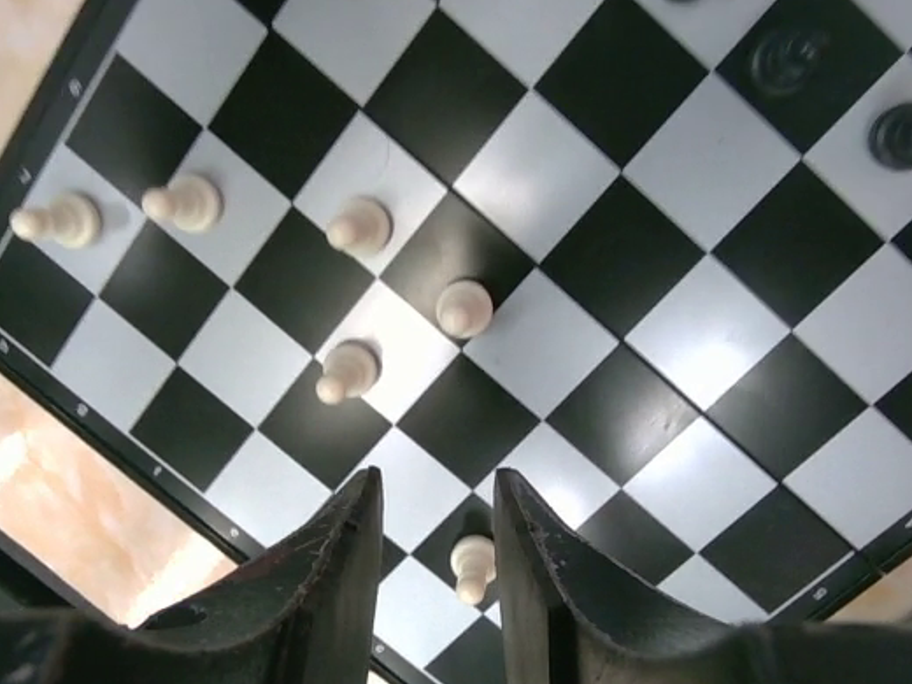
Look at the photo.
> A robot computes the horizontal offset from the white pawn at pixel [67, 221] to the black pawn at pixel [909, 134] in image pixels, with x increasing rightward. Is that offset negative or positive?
Positive.
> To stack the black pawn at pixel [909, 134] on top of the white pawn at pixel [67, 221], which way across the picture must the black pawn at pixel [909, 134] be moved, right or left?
Left.
